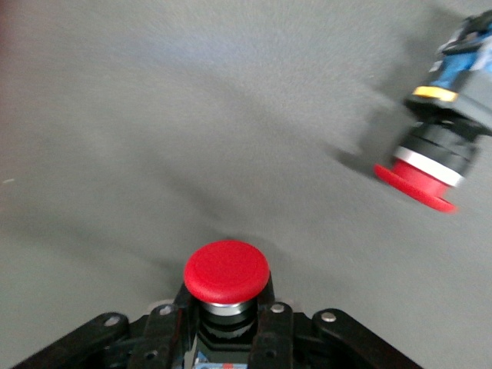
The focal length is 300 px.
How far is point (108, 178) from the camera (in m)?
0.16
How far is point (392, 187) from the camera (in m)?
0.16
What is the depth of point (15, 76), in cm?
14.0
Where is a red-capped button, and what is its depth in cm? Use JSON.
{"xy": [227, 272], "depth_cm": 12.7}
